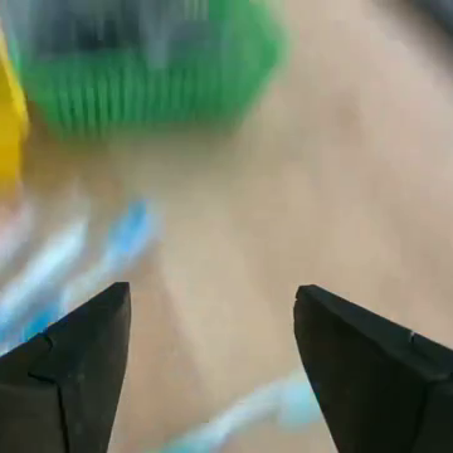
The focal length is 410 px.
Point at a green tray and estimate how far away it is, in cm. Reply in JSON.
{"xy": [97, 93], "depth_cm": 21.5}
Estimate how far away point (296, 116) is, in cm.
29.4
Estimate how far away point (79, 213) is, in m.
0.238
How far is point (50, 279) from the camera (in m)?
0.213
